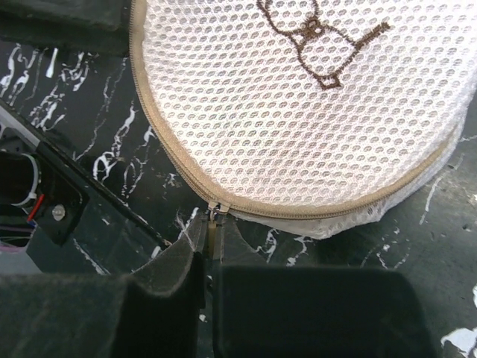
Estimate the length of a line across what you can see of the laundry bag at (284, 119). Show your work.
True size ≈ 13.6 cm
Opposite edges: (149, 119), (464, 119)
Apparent size = 464 - 149 = 315 px
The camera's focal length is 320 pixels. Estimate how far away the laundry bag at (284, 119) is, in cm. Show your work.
Distance = focal length · true size / apparent size = 320 · 13.6 / 315 = 13.8 cm
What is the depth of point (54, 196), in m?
0.386
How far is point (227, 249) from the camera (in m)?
0.097
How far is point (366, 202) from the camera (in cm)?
13.6
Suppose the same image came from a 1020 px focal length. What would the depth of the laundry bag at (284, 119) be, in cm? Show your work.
Distance = focal length · true size / apparent size = 1020 · 13.6 / 315 = 44.0 cm
